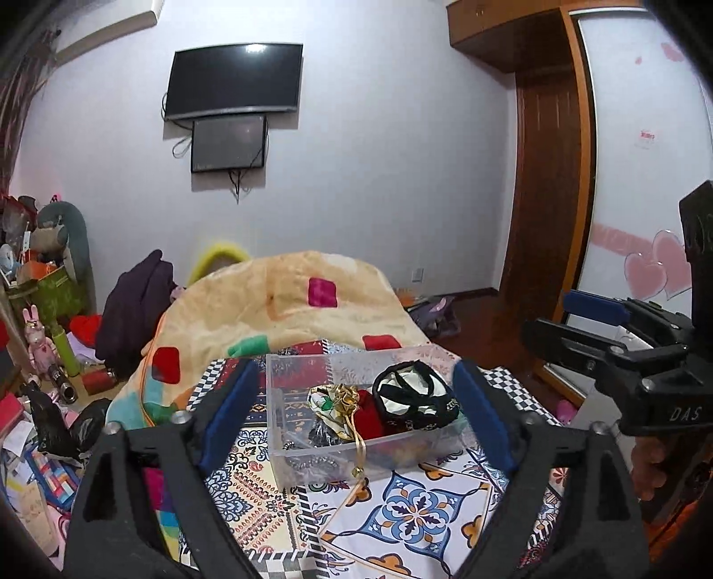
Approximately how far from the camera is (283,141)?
1.29 metres

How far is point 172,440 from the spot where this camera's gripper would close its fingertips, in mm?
91

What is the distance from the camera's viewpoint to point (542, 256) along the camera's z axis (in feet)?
5.61

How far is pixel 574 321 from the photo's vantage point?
1.00 meters

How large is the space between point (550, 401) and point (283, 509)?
1.35 meters

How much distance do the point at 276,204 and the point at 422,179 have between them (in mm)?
937

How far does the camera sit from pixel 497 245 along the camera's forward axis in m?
2.14

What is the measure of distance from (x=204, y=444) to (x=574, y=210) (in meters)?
2.08

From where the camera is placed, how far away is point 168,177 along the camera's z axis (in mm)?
1120

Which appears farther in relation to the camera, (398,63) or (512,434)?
(398,63)

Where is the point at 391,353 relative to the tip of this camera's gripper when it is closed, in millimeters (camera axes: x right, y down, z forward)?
(50, 62, 260)

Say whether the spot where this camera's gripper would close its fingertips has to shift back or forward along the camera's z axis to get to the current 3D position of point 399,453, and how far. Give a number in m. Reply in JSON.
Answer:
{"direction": "forward", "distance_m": 0.112}

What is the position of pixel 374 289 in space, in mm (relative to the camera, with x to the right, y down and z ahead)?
(54, 5, 855)

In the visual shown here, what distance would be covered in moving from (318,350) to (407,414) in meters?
0.32

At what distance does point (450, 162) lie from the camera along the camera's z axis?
1.69 meters

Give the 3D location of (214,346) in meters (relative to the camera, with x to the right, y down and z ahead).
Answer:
(-0.337, 0.138, 0.574)

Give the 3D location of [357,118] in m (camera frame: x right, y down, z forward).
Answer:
(0.000, -0.983, 1.374)

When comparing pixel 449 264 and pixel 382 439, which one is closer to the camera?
pixel 382 439

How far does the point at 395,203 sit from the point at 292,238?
0.68m

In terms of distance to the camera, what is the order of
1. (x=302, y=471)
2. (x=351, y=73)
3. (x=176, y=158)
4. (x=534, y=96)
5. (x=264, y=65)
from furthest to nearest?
(x=534, y=96) → (x=351, y=73) → (x=176, y=158) → (x=264, y=65) → (x=302, y=471)

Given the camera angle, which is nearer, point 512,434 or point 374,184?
point 512,434

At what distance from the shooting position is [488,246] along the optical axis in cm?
209.6

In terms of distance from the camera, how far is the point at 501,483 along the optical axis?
0.23 meters

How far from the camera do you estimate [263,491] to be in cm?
21.6

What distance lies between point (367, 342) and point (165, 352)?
1.626ft

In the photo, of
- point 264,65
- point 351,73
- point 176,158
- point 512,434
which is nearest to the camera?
point 512,434

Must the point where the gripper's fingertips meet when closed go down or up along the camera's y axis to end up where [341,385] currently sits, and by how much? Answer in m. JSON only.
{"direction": "down", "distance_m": 0.071}
